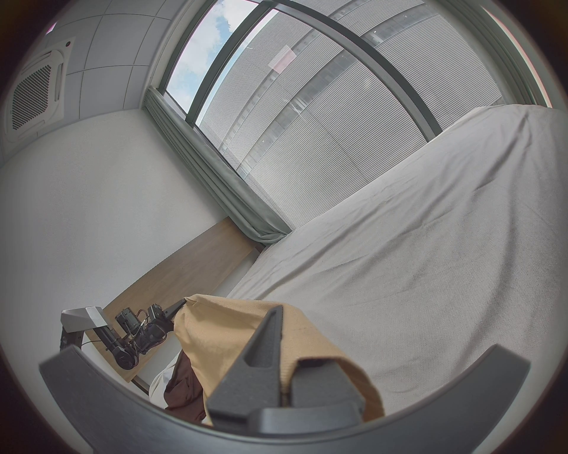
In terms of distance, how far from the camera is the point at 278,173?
4.082 ft

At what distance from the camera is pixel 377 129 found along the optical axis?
81.1 centimetres

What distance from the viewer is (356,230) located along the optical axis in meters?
0.503

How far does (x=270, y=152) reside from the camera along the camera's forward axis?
1183mm

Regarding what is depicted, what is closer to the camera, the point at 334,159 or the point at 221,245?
the point at 334,159

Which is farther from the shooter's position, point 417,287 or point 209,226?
point 209,226

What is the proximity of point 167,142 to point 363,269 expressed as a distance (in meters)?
2.090

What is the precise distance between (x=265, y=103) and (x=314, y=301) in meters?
1.350

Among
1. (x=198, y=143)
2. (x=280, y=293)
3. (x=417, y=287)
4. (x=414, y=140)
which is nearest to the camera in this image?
(x=417, y=287)

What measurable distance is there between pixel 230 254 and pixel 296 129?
3.648 ft

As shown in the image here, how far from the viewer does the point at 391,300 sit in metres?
0.209

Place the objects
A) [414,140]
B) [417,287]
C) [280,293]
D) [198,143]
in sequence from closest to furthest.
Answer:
[417,287] < [280,293] < [414,140] < [198,143]

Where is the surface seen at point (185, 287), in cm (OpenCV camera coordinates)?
(-65.2, 40.0, 87.4)

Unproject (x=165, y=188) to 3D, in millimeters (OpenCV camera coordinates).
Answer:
(-1060, -347, 1145)

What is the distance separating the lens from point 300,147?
1.077 m

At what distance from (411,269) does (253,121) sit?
1.393 metres

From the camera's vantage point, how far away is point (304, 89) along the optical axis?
2.813 ft

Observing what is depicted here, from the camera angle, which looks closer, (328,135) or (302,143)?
(328,135)

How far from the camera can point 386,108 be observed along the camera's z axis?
0.715 meters

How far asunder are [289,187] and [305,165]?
0.232m

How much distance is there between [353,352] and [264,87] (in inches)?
59.76

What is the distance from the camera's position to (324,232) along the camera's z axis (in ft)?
2.389

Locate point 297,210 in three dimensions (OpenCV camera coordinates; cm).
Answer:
(11.6, -14.6, 132.5)
